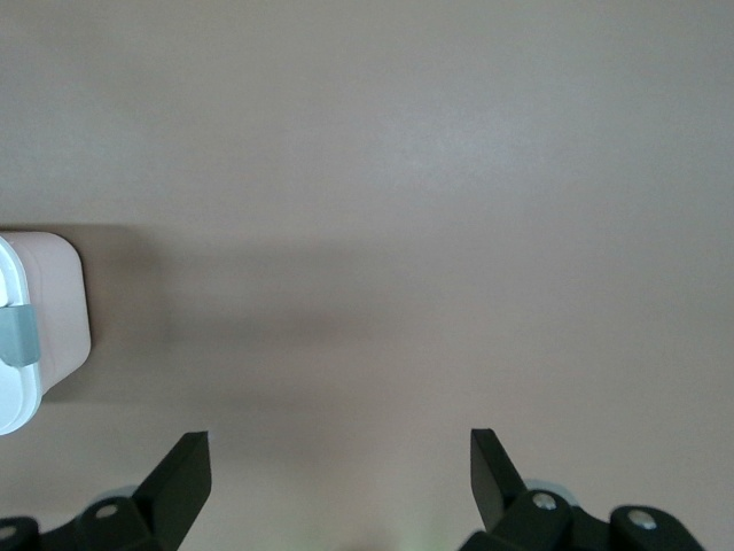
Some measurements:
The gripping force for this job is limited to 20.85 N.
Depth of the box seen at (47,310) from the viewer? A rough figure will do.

roughly 51 cm

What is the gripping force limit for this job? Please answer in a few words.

20.85 N

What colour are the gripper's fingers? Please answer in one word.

Black

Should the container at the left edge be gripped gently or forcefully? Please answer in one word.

Gently

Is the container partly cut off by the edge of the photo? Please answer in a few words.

Yes, it is partly cut off.

